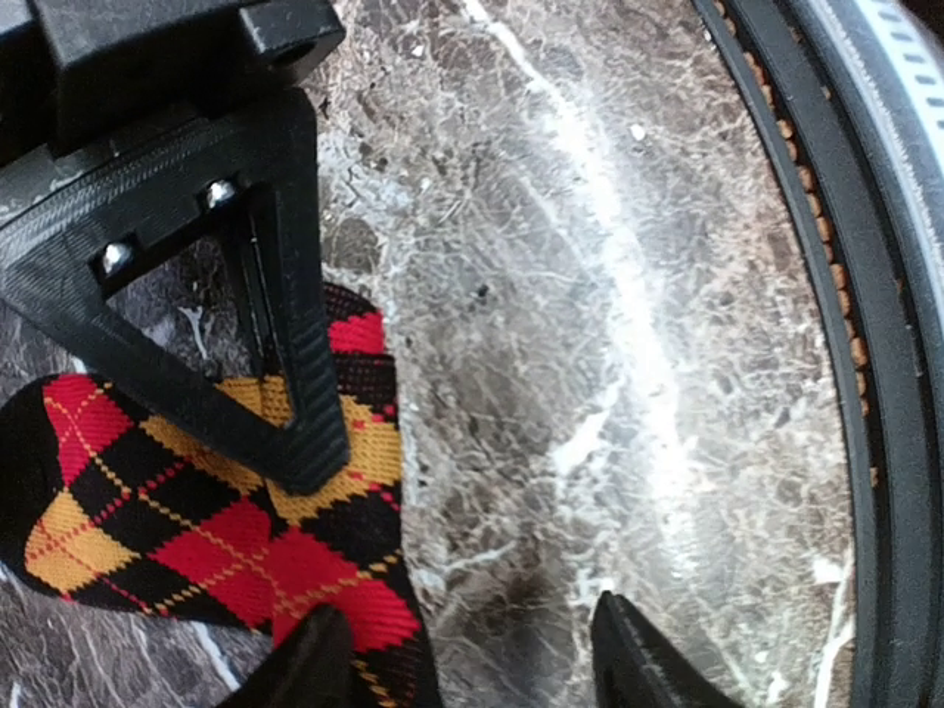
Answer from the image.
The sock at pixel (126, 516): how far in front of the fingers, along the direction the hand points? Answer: Estimated 25 millimetres.
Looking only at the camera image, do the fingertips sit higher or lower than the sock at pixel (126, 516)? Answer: The fingertips are lower in the camera image.
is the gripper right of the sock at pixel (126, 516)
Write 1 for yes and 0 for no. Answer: 1
